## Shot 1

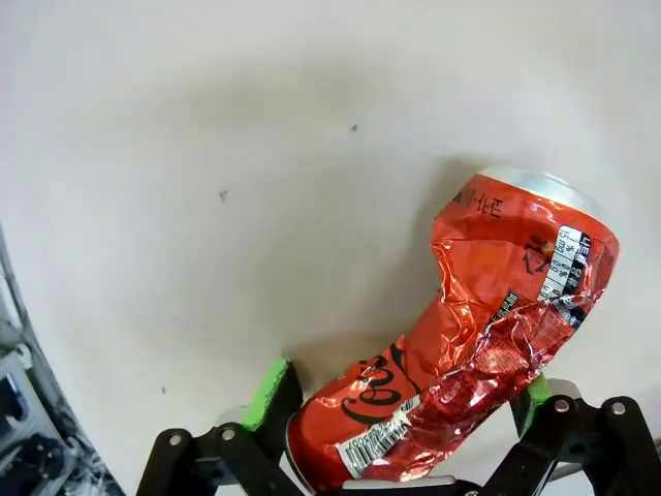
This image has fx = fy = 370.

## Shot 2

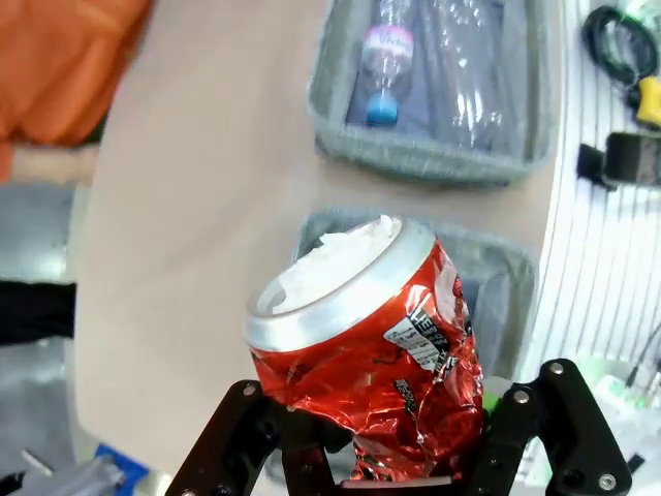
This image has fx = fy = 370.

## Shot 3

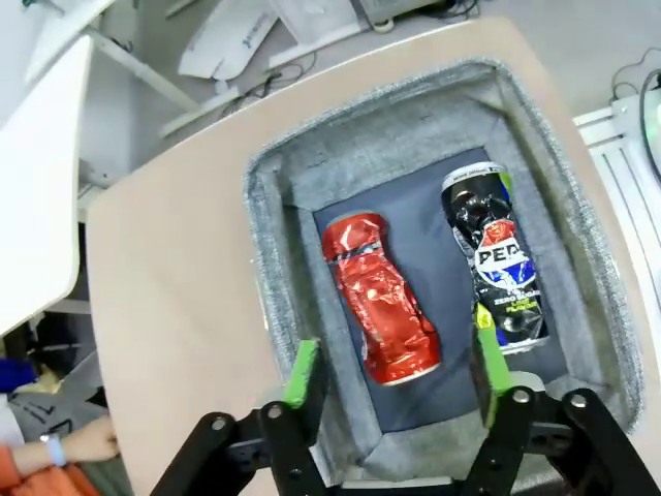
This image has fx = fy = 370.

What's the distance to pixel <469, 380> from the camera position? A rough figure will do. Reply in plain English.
Estimated at 268 millimeters.
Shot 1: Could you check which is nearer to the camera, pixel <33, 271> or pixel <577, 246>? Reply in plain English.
Pixel <577, 246> is closest.
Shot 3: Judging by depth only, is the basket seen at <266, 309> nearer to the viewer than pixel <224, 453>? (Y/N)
N
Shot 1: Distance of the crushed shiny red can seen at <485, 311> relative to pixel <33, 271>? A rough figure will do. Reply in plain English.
200 millimeters
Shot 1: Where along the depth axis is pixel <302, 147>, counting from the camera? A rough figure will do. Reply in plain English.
Estimated at 126 millimeters.
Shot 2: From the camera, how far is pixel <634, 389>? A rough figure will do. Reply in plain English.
Estimated at 416 millimeters.
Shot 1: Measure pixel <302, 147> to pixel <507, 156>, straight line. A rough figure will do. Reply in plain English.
Somewhere around 74 millimeters.
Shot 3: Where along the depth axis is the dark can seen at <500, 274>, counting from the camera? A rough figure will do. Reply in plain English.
234 millimeters from the camera.
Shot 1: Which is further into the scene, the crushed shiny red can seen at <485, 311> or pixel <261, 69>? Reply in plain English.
Farther: pixel <261, 69>
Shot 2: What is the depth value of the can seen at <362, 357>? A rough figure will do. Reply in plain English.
Estimated at 87 millimeters.
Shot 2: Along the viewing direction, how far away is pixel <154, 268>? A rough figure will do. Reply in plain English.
Looks like 446 millimeters.
